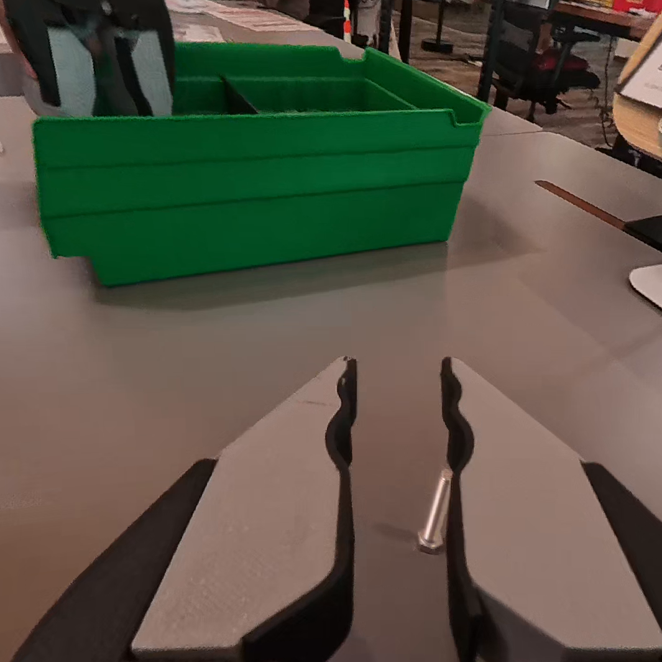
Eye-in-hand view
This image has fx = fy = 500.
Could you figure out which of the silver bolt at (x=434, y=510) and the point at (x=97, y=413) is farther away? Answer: point at (x=97, y=413)
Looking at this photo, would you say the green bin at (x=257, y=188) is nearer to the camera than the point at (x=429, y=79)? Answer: Yes.
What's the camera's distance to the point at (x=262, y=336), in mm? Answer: 318
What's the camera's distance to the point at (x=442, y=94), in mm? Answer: 419
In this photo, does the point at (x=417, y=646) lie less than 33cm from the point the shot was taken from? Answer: Yes.
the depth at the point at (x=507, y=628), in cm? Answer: 6
